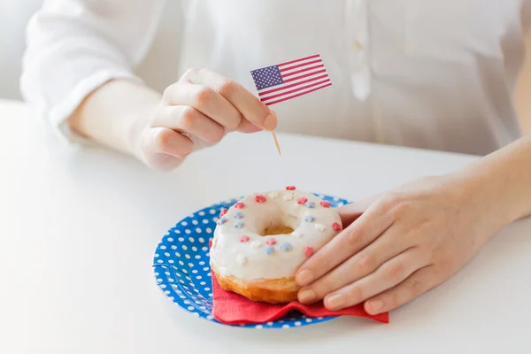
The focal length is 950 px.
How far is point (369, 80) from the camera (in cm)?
94.0
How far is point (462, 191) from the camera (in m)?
0.73
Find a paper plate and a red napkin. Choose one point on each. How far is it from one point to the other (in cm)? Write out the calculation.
Paper plate: at (196, 270), depth ≈ 72.5 cm
Red napkin: at (269, 311), depth ≈ 66.0 cm
Difference in the image plane ≈ 6.0 cm
Depth difference = 72.5 − 66.0 = 6.5 cm
Straight-line distance = √(difference in the image plane² + depth difference²) = √(6.0² + 6.5²) = 8.8 cm
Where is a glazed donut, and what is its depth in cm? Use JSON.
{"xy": [270, 242], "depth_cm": 68.0}
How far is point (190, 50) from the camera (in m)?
1.03
